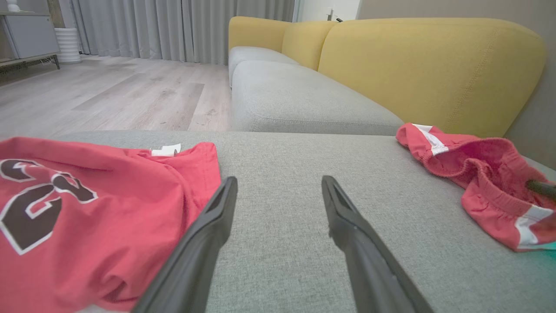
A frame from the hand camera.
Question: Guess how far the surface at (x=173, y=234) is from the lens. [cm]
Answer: 15.4 cm

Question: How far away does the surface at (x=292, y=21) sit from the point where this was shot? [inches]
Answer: 125.7 in

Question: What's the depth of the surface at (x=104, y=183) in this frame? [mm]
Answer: 186 mm

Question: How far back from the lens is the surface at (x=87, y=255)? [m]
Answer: 0.132 m

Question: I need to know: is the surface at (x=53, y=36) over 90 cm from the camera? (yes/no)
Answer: Yes

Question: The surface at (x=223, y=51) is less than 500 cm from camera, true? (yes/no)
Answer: Yes

